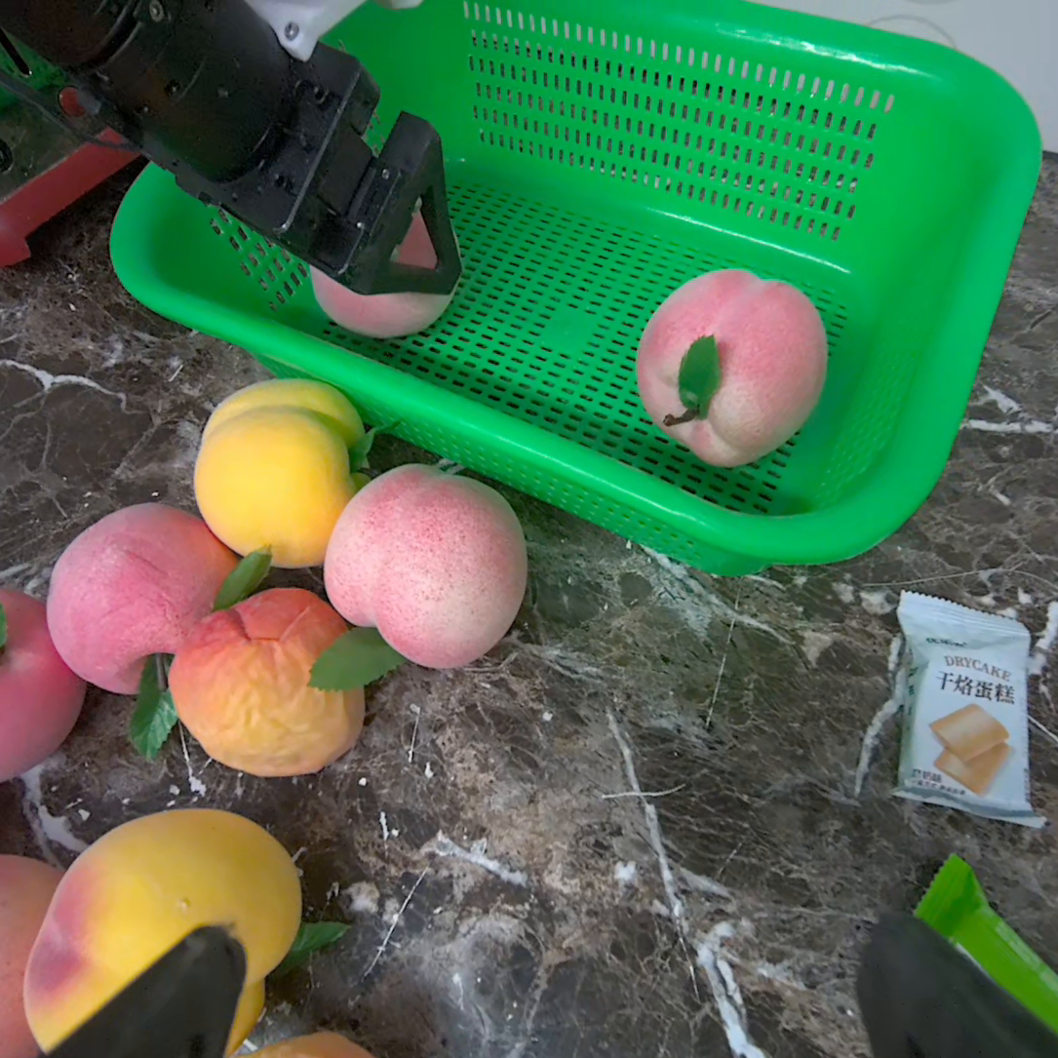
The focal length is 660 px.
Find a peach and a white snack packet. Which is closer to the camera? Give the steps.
Peach: at (426, 554), depth ~ 24.5 cm
White snack packet: at (965, 647), depth ~ 27.7 cm
Compare the depths: 24.5 < 27.7
Closer: peach
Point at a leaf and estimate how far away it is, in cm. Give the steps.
Pixel: (257, 563)
Edges: (218, 610), (269, 549)
Apparent span = sqrt((269 - 218)**2 + (610 - 549)**2) = 80 px
True span ~ 3.1 cm
Distance = focal length * true span / apparent span = 660 * 3.1 / 80 = 25.6 cm
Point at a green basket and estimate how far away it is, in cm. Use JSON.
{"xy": [673, 139], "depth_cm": 37.5}
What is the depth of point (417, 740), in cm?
29.6
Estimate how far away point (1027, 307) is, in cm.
36.1
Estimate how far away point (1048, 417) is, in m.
0.333
